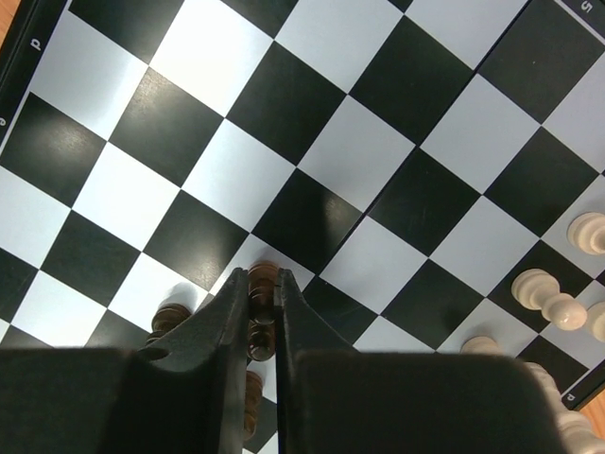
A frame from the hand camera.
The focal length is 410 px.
<question>Give the depth of the spot at (528, 111) relative to the camera. Report lengths in cm. Format: JSON</question>
<answer>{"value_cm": 15.0}</answer>
<question>Could you estimate how far the spot at (445, 123) is from the camera? Report lengths in cm. Format: JSON</question>
<answer>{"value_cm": 15.0}</answer>
<question>Taking depth into account, what's the distance between the spot at (235, 280) and the spot at (469, 164)? Report lengths in cm. Format: JSON</question>
<answer>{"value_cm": 9.7}</answer>
<question>Give an estimate of the distance between the spot at (321, 141) and the spot at (254, 78). Report lengths in cm. Format: JSON</question>
<answer>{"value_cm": 3.3}</answer>
<question>How far is the spot at (357, 68) from where the picture was taken? Report lengths in cm. Format: JSON</question>
<answer>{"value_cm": 14.2}</answer>
